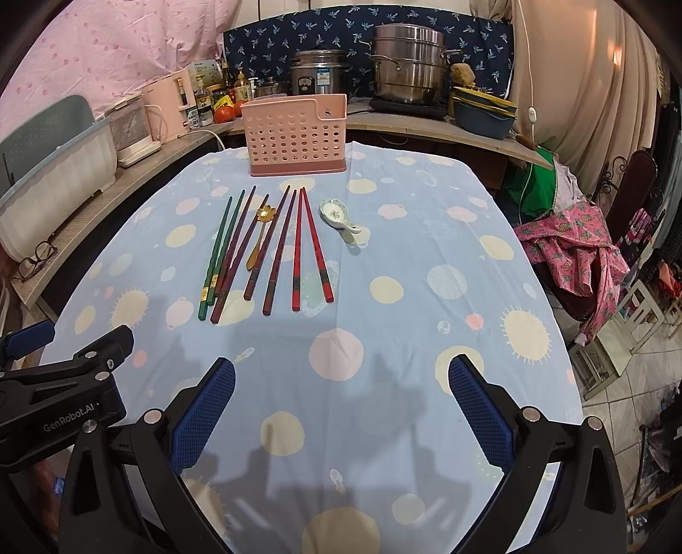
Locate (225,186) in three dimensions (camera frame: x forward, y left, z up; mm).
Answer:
(429, 218, 185)

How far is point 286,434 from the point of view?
0.563ft

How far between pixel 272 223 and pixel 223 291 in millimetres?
123

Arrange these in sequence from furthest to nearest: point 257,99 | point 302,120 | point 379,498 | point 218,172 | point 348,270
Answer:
point 257,99 > point 218,172 > point 302,120 > point 348,270 > point 379,498

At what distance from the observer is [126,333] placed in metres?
0.122

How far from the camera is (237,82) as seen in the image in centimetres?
90.3

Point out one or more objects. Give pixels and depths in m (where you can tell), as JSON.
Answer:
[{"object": "blue spotted cloth", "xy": [405, 273], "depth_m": 0.281}, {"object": "gold spoon", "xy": [266, 214], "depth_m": 0.343}, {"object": "white ceramic spoon", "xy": [341, 217]}, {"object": "pink perforated utensil holder", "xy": [297, 135], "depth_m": 0.407}]

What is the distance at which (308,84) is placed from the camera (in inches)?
31.92

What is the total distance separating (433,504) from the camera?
132mm

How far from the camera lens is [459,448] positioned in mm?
160

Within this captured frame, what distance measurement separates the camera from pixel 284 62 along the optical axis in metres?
0.975

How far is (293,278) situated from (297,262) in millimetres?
24

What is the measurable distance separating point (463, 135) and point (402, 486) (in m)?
0.858

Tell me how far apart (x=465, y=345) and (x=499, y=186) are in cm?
86.7

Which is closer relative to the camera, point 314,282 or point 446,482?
point 446,482

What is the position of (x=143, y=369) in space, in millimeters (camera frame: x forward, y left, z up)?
(197, 197, -82)

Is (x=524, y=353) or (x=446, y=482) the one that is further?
(x=524, y=353)

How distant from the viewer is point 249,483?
0.143 meters
